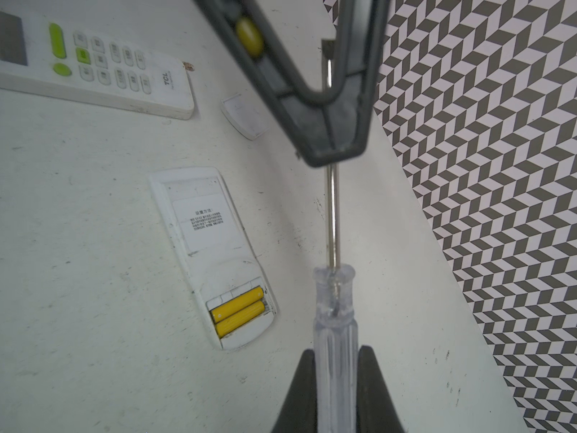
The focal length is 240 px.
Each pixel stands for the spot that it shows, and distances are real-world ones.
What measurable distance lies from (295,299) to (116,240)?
0.501 feet

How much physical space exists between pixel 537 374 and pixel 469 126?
478mm

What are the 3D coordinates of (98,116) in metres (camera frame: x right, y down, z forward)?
(-0.146, -0.073, 0.224)

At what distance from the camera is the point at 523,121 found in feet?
1.124

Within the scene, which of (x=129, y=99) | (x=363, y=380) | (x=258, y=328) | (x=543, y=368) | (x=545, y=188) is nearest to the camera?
(x=363, y=380)

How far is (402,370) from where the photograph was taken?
28.4 cm

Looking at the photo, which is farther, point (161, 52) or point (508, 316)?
point (508, 316)

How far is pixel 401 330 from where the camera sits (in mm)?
310

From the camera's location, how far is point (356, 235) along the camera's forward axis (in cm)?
33.5

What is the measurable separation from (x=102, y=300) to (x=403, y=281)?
350 mm

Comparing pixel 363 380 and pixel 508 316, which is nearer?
pixel 363 380

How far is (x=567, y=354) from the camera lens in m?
0.348

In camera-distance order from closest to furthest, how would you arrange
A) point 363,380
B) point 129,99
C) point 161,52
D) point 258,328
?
1. point 363,380
2. point 258,328
3. point 129,99
4. point 161,52

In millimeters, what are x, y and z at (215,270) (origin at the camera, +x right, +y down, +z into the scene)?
(-57, 42, 207)

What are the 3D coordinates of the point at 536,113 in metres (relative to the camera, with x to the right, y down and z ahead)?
(0.393, -0.158, 0.330)

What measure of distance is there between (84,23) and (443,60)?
0.496 m

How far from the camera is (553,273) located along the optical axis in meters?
0.344

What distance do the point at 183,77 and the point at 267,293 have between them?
0.216 metres

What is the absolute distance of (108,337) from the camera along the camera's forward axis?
172 mm

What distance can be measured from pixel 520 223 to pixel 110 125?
22.63 inches

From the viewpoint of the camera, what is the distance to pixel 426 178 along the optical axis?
0.473m

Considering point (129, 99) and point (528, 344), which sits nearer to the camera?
point (129, 99)

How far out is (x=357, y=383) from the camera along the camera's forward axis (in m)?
0.068
